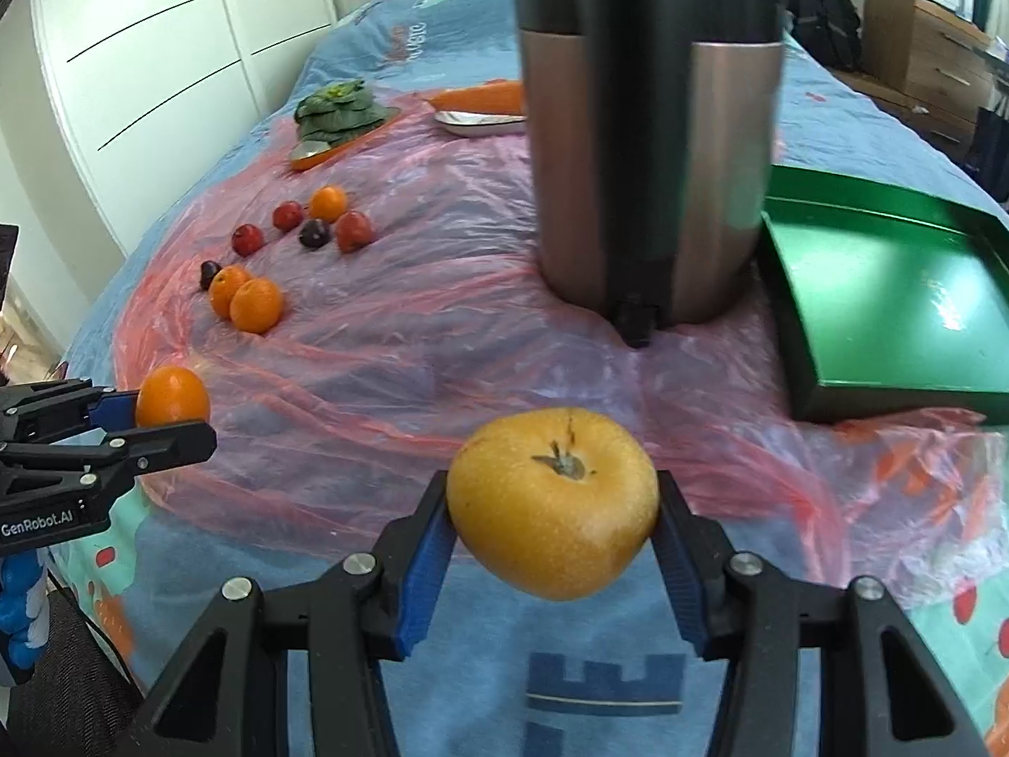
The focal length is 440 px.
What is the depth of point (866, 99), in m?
0.60
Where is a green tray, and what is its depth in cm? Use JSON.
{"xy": [908, 298], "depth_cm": 22.6}
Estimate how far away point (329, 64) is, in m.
0.93
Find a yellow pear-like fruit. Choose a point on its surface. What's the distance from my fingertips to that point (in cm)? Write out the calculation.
Where the fingertips would meet: pixel (555, 486), depth ≈ 12.9 cm
Yellow pear-like fruit: pixel (550, 493), depth ≈ 9.2 cm
Ahead = object depth − fingertip depth = 9.2 − 12.9 = -3.7 cm
Right of the fingertips ≈ -0.1 cm
Down from the fingertips ≈ -0.9 cm
Straight-line distance = √(ahead² + right² + down²) = √((-3.7)² + (-0.1)² + (-0.9)²) = 3.8 cm
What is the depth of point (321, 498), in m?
0.18
